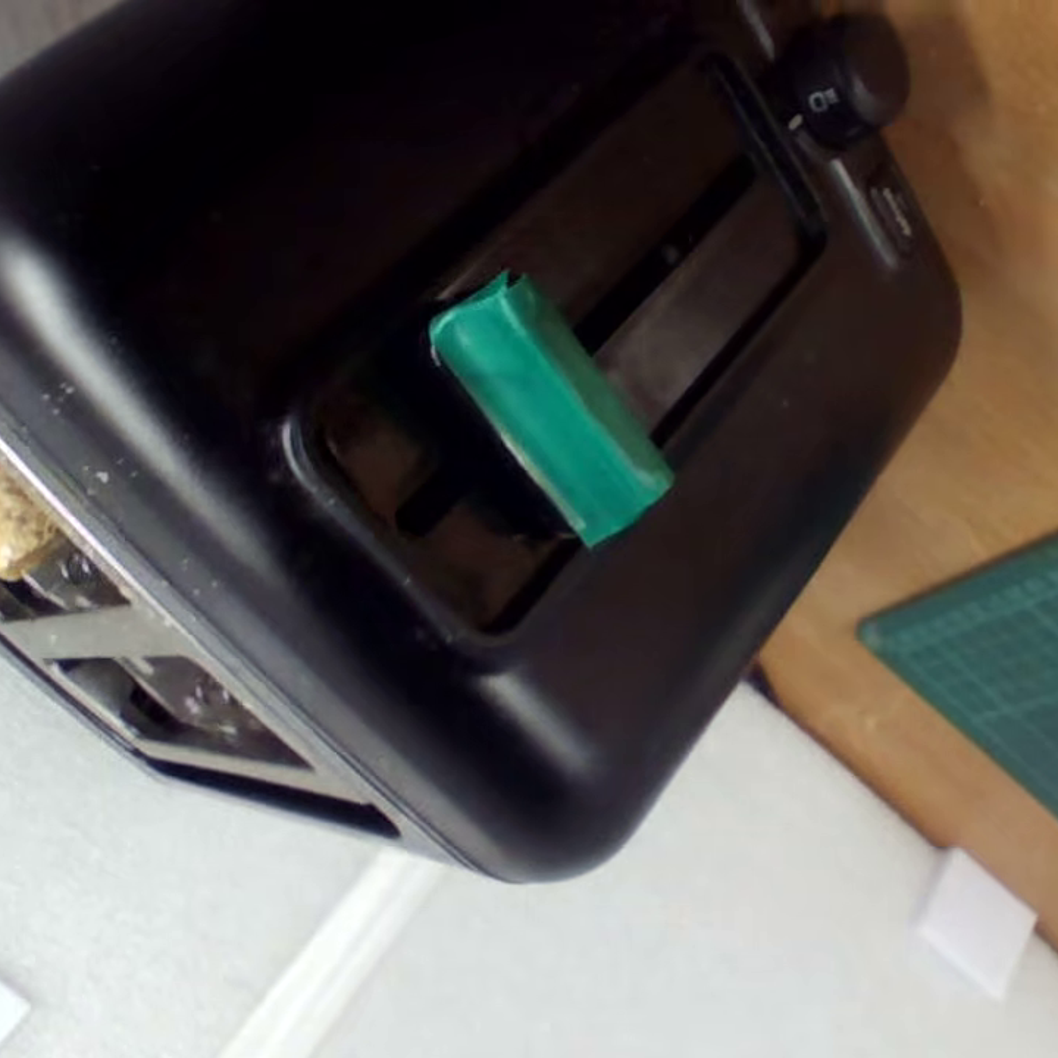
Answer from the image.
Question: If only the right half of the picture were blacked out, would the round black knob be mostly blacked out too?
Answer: yes

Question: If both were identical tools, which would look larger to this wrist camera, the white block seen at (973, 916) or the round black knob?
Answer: the round black knob

